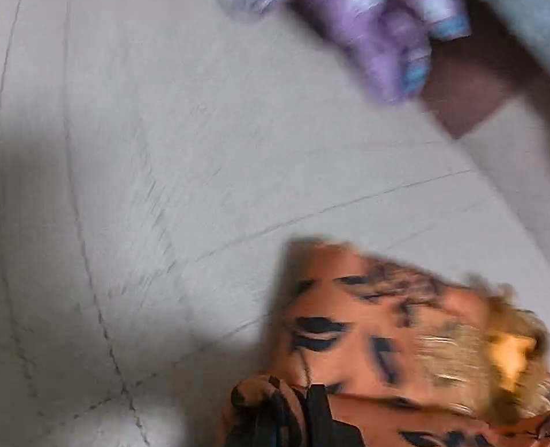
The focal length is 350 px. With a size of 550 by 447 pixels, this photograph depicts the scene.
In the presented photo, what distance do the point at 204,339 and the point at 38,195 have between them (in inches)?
4.13

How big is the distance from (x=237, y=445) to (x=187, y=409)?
65mm

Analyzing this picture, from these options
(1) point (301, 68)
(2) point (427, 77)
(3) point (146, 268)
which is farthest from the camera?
(2) point (427, 77)

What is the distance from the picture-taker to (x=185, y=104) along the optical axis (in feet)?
0.654

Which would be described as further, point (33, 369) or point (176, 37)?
point (176, 37)

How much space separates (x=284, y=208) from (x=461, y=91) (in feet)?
0.905

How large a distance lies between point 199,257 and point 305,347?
6.6 cm

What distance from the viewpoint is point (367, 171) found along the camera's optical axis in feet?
0.875

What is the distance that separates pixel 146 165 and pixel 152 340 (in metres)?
0.088

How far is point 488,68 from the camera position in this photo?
1.012 feet

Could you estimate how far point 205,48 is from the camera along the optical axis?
225mm

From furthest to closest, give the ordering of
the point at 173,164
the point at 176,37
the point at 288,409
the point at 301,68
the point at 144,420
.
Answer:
the point at 301,68
the point at 176,37
the point at 173,164
the point at 144,420
the point at 288,409

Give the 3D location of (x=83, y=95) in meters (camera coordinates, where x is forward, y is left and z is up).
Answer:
(0.169, 0.105, 0.077)

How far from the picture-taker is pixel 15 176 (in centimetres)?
13.6

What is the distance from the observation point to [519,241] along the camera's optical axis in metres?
0.413

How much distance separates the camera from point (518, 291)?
363 millimetres

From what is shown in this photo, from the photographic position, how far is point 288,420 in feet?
0.300

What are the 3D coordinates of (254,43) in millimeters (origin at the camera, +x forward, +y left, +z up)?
(251, 16, 143)

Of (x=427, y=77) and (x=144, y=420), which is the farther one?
(x=427, y=77)

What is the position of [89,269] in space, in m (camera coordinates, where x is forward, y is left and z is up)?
(0.138, 0.081, -0.016)

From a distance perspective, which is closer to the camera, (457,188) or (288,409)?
(288,409)

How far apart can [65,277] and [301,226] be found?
0.429 feet

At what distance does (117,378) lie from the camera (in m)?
0.125
